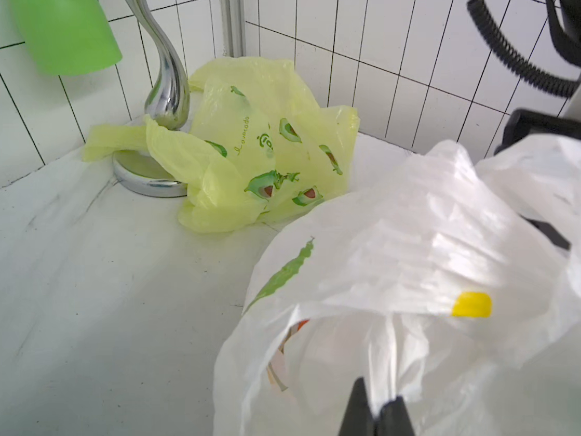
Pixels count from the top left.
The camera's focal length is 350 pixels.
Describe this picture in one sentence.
A crumpled yellow-green plastic bag and an open white plastic bag sit on a pale marbled countertop beside a shiny chrome stand, with white tiled walls behind.
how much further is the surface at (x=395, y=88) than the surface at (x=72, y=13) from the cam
About 7.4 inches
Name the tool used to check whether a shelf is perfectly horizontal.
A spirit level.
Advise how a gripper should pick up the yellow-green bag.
Pinch a raised fold of the thin plastic gently and lift slowly so it doesn't tear.
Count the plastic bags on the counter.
There are two plastic bags.
